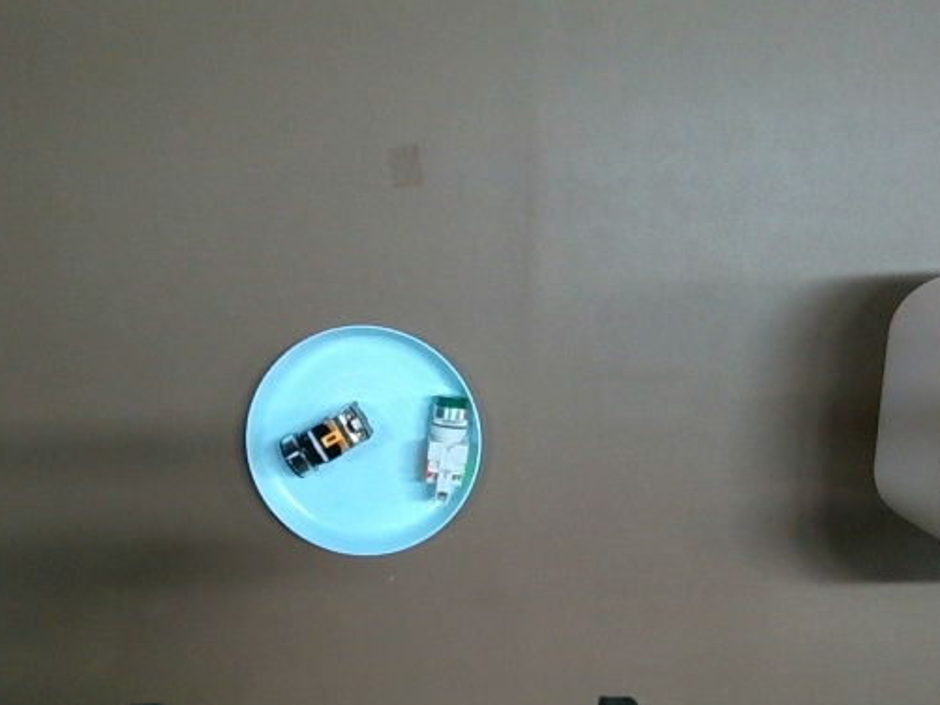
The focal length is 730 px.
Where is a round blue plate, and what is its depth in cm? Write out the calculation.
Location: (366, 503)
Edges: (246, 440), (481, 440)
Span in pixels = 481 - 246 = 235 px
Physical span ~ 18.6 cm
Distance = focal length * physical span / span in pixels = 730 * 18.6 / 235 = 57.8 cm
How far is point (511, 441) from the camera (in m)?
0.591
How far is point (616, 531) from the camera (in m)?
0.606
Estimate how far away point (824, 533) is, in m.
0.608
